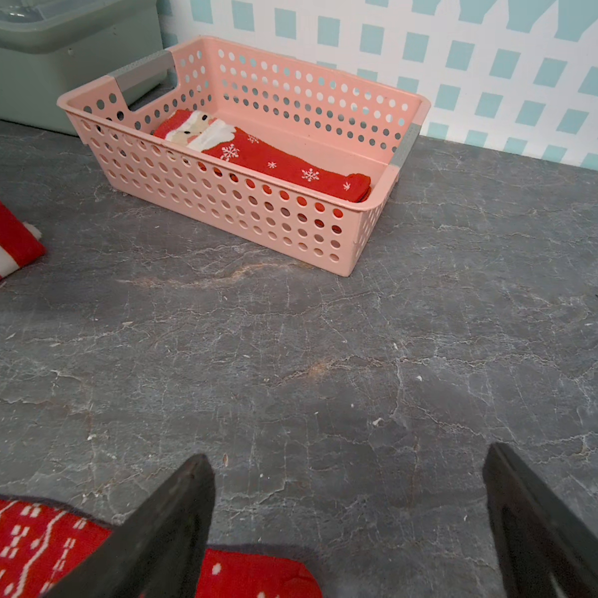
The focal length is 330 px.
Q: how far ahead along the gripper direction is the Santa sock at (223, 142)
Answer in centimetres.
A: 34.4 centimeters
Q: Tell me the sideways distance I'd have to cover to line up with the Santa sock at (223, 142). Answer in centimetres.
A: 13.9 centimeters to the left
